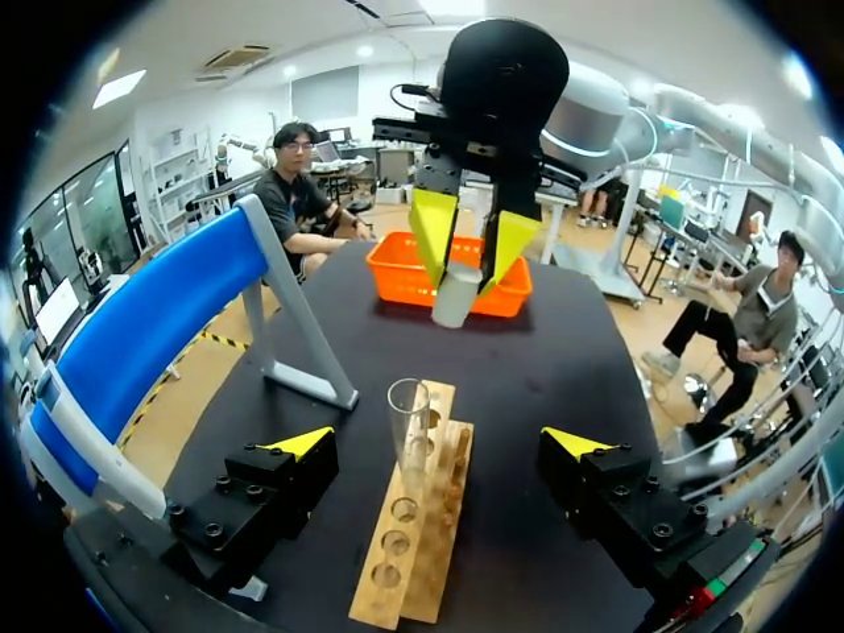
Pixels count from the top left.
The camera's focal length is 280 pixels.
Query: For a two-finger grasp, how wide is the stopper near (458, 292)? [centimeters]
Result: 1.6 cm
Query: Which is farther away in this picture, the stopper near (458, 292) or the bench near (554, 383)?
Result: the bench
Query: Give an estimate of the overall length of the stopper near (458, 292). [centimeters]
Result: 2.9 cm
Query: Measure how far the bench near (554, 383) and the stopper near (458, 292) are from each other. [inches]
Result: 13.6 in
